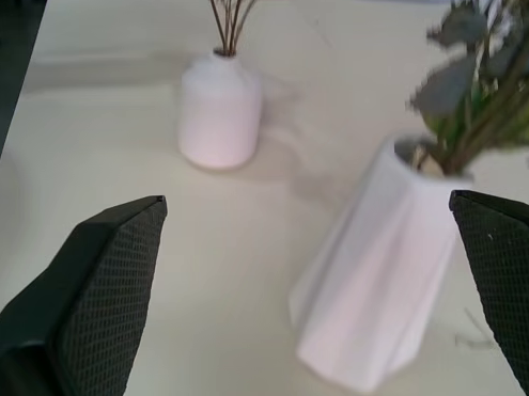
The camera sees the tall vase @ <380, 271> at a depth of 187 millimeters.
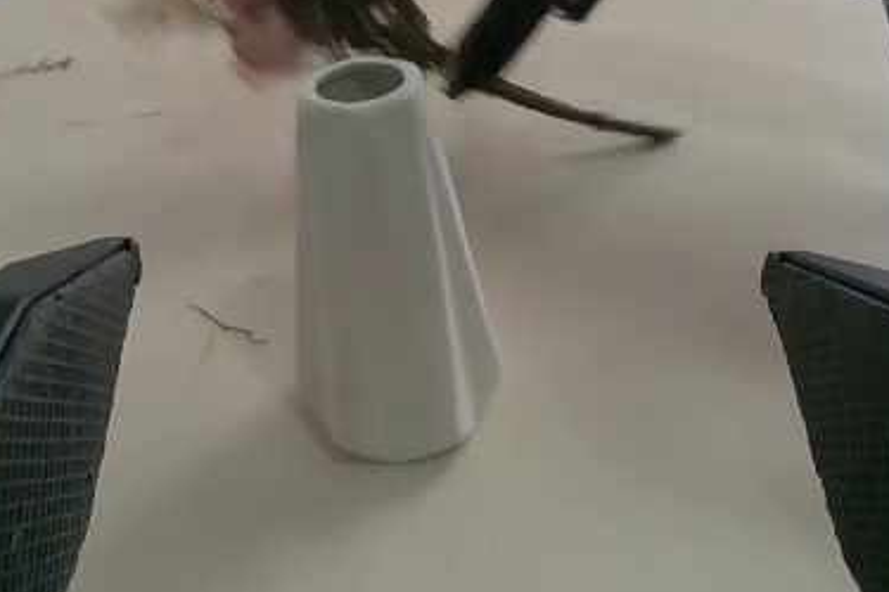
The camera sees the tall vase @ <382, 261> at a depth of 304 millimeters.
